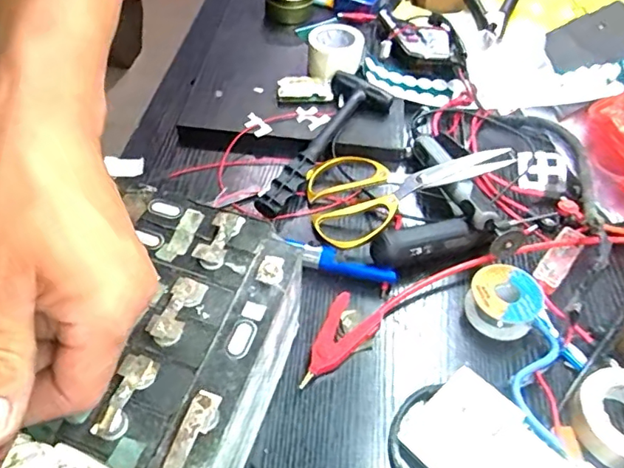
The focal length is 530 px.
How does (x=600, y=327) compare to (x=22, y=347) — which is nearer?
(x=22, y=347)

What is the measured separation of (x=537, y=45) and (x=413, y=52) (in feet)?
0.466

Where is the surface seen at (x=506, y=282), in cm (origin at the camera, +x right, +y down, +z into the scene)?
(15.5, 3.8, 43.3)

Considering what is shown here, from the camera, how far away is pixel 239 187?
539 mm

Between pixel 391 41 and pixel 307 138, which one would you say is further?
pixel 391 41

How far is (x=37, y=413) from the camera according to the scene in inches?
8.99

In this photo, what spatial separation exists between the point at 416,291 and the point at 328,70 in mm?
276

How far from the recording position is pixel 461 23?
0.680 meters

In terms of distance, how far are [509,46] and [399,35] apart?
0.428 ft

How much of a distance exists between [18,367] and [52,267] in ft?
0.138

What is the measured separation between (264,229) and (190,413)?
13.2 centimetres

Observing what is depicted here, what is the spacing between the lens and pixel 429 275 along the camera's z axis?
18.33 inches

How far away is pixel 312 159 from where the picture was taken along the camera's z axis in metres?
0.525

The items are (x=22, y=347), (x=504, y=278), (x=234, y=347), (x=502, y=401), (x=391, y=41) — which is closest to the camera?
(x=22, y=347)

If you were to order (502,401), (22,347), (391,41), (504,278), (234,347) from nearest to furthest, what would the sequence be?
(22,347) < (234,347) < (502,401) < (504,278) < (391,41)

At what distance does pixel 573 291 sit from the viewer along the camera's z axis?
1.528 ft

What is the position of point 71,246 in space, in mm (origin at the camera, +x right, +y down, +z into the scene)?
(-96, 5, 208)

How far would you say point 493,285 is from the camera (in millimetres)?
431

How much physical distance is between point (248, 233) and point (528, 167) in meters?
0.341

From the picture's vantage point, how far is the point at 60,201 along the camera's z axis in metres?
0.210

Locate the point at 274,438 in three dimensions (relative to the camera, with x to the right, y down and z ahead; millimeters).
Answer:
(-26, 140, 370)

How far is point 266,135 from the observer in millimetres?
557
